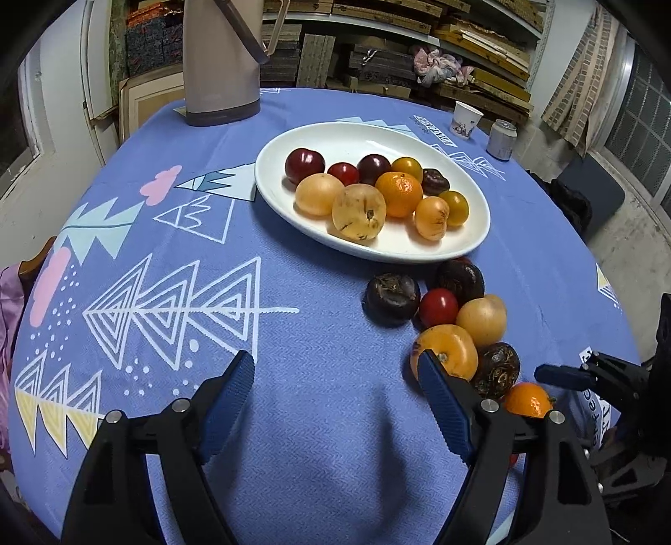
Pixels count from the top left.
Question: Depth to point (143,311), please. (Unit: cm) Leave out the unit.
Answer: 15.7

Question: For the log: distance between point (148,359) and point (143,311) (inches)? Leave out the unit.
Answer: 1.6

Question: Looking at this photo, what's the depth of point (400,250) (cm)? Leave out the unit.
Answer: 22.0

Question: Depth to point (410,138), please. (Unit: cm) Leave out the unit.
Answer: 31.6

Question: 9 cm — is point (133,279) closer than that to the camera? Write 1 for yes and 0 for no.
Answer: 0

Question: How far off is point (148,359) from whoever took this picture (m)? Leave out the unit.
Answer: 0.138

